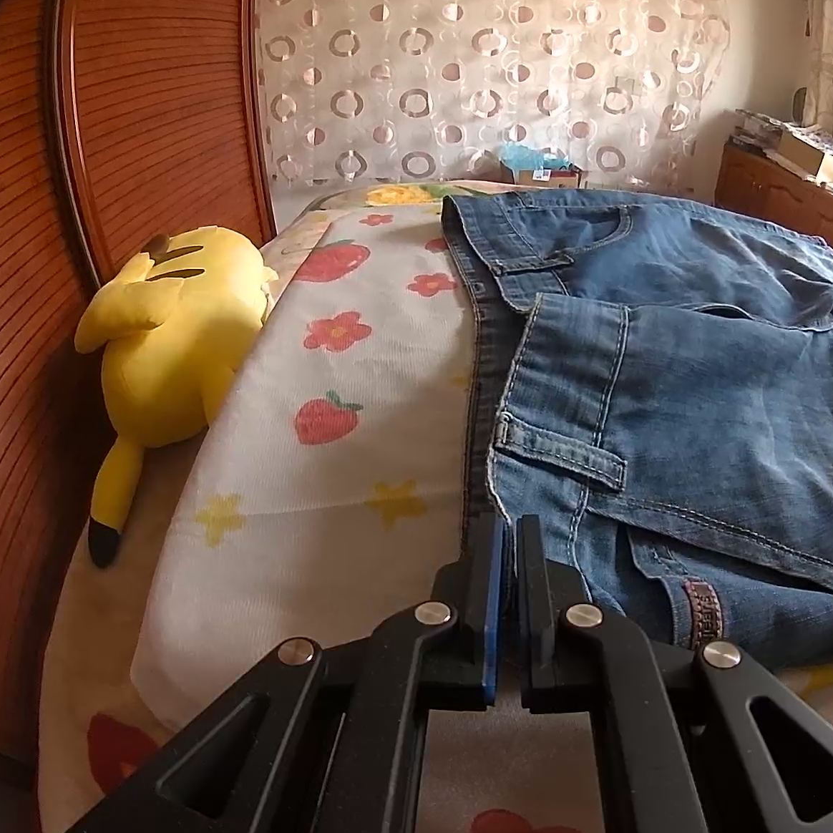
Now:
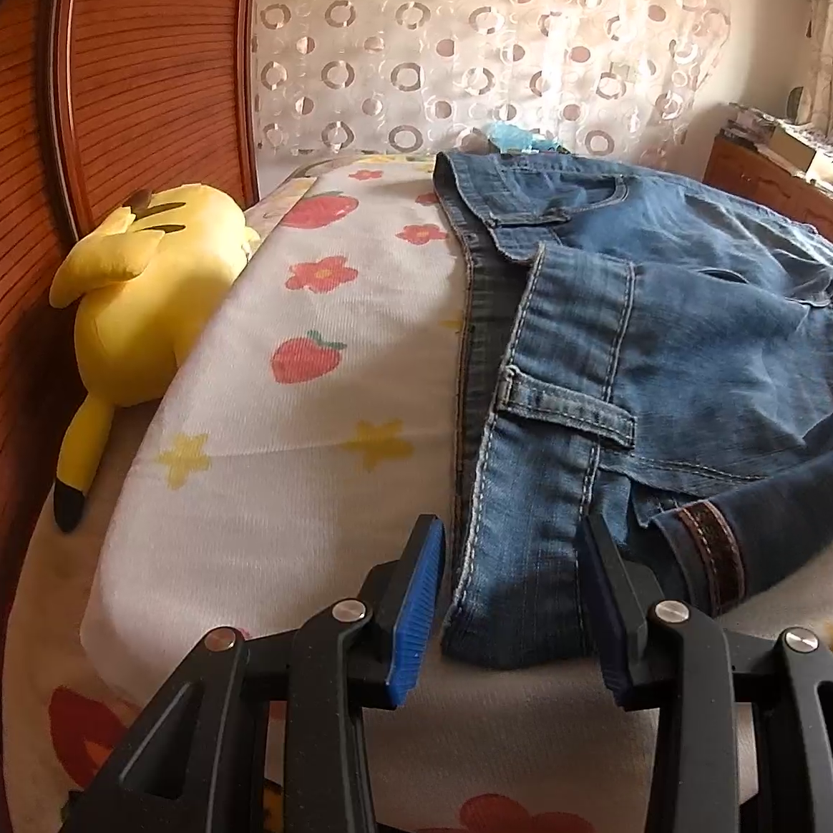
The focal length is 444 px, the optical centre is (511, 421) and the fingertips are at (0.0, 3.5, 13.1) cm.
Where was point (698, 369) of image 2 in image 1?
[695, 410]
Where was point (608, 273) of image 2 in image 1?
[602, 320]
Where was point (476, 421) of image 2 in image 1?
[480, 478]
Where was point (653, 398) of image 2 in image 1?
[647, 440]
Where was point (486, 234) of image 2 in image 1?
[493, 282]
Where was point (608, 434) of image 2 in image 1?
[597, 476]
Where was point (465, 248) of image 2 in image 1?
[472, 299]
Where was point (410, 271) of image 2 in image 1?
[420, 327]
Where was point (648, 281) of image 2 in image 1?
[642, 326]
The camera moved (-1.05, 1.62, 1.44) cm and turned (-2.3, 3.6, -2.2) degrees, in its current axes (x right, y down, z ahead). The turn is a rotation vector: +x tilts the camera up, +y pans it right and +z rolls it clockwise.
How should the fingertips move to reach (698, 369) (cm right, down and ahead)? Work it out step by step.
Match in image 1: (695, 410)
Lens distortion: too large to triangulate
Depth ~ 17.7 cm
Right of the camera ~ 8.0 cm
Down from the camera ~ -2.2 cm
From the fingertips = (right, down, depth) - fingertips = (8.0, -2.2, 17.7) - (0.0, 3.5, 13.1) = (8.0, -5.7, 4.6) cm
Is that point where the fingertips would close? no
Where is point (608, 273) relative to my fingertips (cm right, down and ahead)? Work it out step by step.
Match in image 1: (602, 320)
Lens distortion: too large to triangulate
Depth ~ 19.5 cm
Right of the camera ~ 4.5 cm
Down from the camera ~ -6.9 cm
From the fingertips = (right, down, depth) - fingertips = (4.5, -6.9, 19.5) - (0.0, 3.5, 13.1) = (4.5, -10.4, 6.4) cm
Is that point where the fingertips would close? no
